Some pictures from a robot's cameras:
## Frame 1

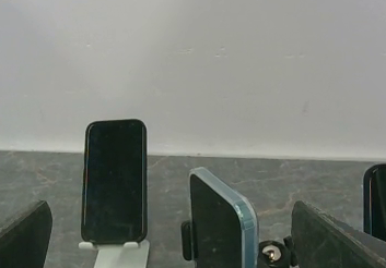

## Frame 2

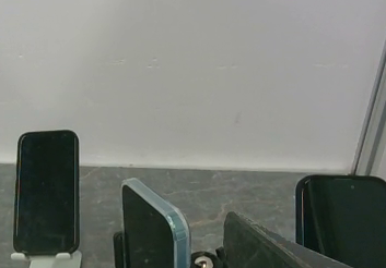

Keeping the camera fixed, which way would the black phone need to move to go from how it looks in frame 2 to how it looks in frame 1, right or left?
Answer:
right
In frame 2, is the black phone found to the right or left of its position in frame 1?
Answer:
left
